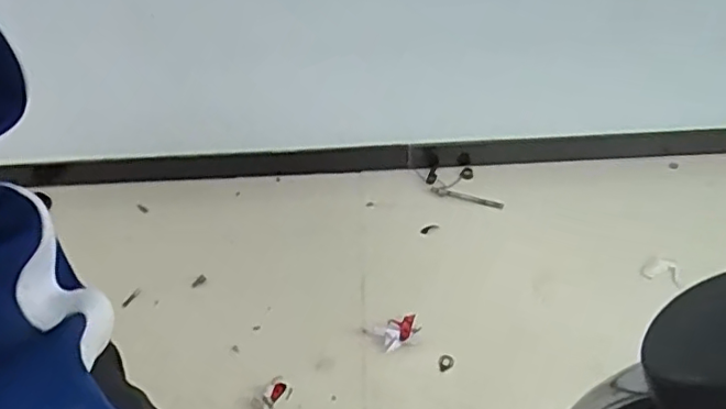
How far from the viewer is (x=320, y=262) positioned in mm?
1006

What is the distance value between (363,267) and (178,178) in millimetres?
330

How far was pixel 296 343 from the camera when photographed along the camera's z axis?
33.44 inches

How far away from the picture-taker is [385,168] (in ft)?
3.383

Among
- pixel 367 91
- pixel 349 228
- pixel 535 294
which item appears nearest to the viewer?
pixel 367 91

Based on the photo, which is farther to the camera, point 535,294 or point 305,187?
point 305,187

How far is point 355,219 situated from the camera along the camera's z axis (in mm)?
1034

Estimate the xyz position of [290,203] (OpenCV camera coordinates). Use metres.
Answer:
(-0.116, -0.001, 1.057)

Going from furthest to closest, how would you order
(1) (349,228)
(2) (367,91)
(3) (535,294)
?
(1) (349,228) > (3) (535,294) > (2) (367,91)

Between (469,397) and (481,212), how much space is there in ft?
0.971

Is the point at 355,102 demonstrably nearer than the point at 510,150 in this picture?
Yes

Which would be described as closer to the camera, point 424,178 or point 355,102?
point 355,102

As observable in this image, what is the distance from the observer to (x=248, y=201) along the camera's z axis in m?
1.057

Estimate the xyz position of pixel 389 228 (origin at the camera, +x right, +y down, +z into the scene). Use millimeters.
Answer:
(41, 36, 1010)

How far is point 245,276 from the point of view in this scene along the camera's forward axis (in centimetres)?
96.6

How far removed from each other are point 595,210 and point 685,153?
6.37 inches

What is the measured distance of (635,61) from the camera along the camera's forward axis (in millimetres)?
773

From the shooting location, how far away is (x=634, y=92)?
2.915 feet

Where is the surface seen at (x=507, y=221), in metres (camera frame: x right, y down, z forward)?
(0.215, 0.025, 0.979)

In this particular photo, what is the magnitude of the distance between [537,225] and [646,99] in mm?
234

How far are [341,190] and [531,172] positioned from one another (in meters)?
0.303

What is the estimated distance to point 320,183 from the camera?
1.053 m

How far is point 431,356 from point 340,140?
33.9 cm
